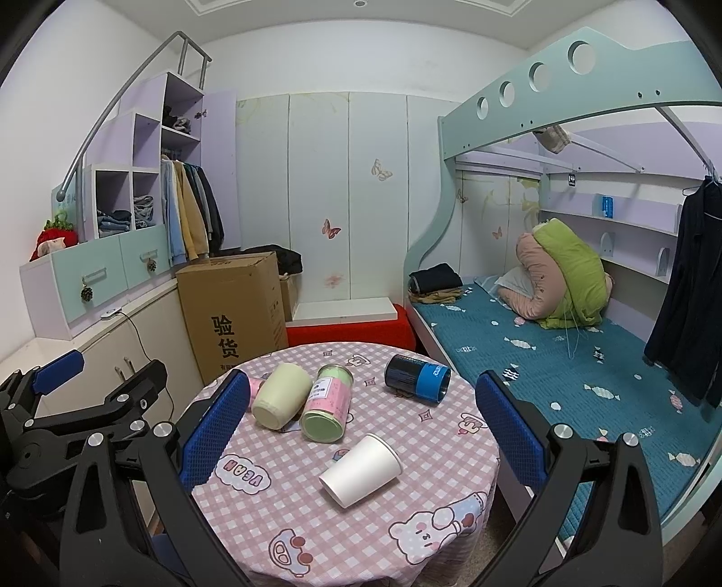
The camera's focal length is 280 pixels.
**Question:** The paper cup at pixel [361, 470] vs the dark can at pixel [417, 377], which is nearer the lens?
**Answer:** paper cup

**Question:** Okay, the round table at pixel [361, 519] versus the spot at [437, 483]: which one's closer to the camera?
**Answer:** round table at pixel [361, 519]

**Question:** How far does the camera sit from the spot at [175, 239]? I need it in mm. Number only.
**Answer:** 1170

